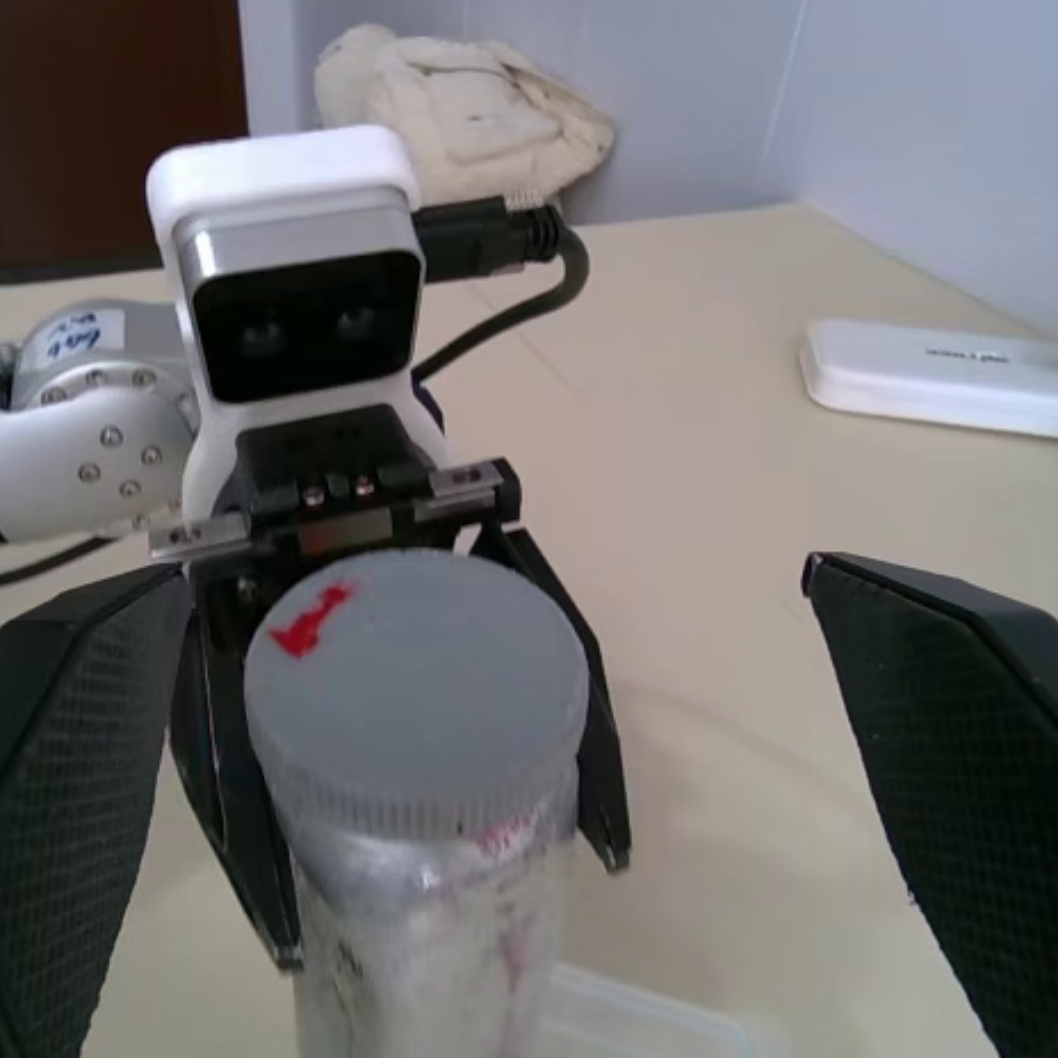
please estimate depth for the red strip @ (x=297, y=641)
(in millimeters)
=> 128mm
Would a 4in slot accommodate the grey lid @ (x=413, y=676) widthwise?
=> yes
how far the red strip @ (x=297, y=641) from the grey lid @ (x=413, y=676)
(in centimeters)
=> 1.8cm
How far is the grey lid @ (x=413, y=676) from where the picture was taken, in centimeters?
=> 12.4cm
